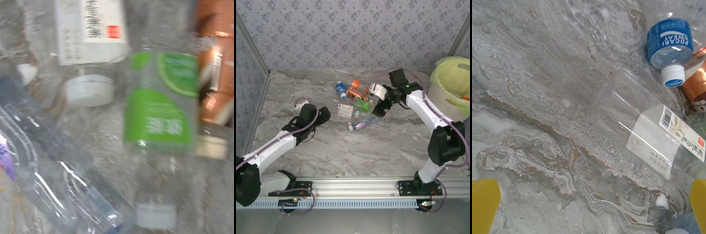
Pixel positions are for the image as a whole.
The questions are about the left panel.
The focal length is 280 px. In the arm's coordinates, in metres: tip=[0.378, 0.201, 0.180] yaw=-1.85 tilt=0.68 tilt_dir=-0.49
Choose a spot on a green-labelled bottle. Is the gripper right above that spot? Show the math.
Green-labelled bottle: at (160, 119)
Going straight down, the gripper lands at: (91, 201)
Gap right in the picture ≈ 0.048 m
Gap up in the picture ≈ 0.063 m
Picture right, in the arm's axes = (cos(yaw), sin(yaw)) = (cos(-1.85), sin(-1.85)) = (-0.276, -0.961)
Picture up, in the arm's axes = (-sin(yaw), cos(yaw)) = (0.961, -0.276)
Move = gap right * picture right + gap up * picture up = 0.048 * (-0.276, -0.961) + 0.063 * (0.961, -0.276) = (0.047, -0.064) m
New position = tip + move = (0.378, 0.201) + (0.047, -0.064) = (0.425, 0.137) m
Length of the move = sqrt(0.047^2 + (-0.064)^2) = 0.079 m
Lined up (within 0.02 m)? 0.079 >= 0.02, so no
